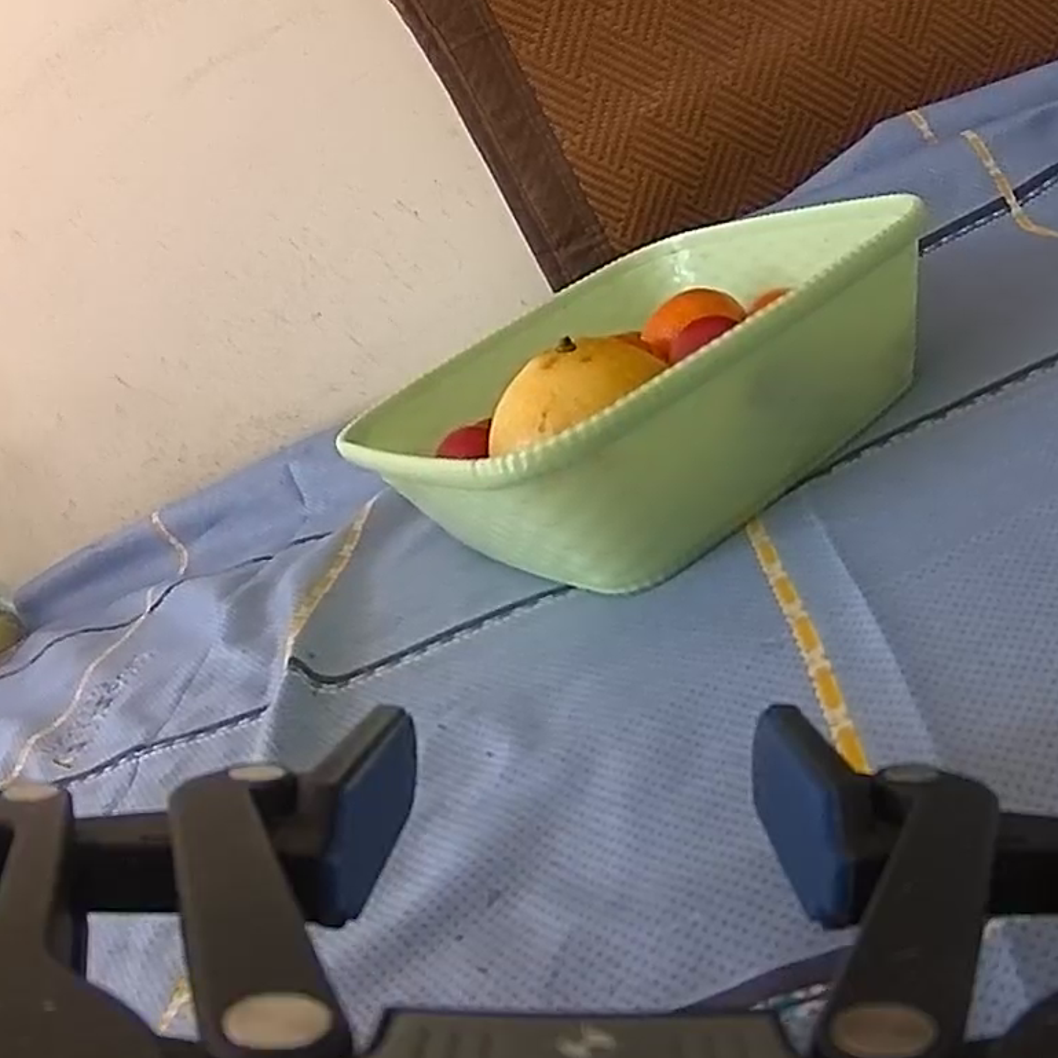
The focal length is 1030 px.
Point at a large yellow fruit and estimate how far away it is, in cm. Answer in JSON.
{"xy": [568, 381], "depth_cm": 28.1}
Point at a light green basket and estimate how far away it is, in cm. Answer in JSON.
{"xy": [621, 500], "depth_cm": 25.9}
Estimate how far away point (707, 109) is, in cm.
47.8
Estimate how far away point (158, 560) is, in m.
0.56
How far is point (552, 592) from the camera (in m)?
0.30
